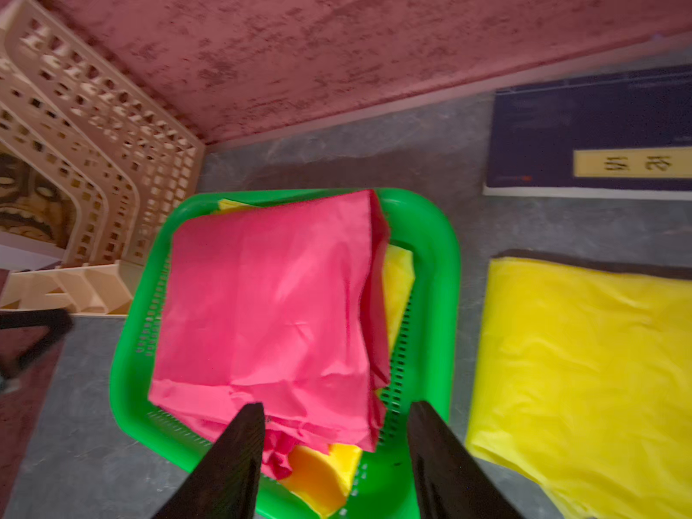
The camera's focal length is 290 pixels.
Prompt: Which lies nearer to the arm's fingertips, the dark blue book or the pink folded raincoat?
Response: Relative to the fingertips, the closer of the dark blue book and the pink folded raincoat is the pink folded raincoat.

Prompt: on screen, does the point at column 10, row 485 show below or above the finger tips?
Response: In the photo, the point at column 10, row 485 is below the finger tips.

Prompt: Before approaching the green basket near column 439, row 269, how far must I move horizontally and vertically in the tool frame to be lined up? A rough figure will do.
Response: To line the gripper up with the green basket near column 439, row 269 in its own frame, it should move 9cm right and 3cm down.

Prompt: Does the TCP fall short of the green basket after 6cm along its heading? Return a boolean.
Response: True

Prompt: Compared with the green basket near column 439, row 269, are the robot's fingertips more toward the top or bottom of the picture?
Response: The robot's fingertips are closer to the bottom edge than the green basket near column 439, row 269.

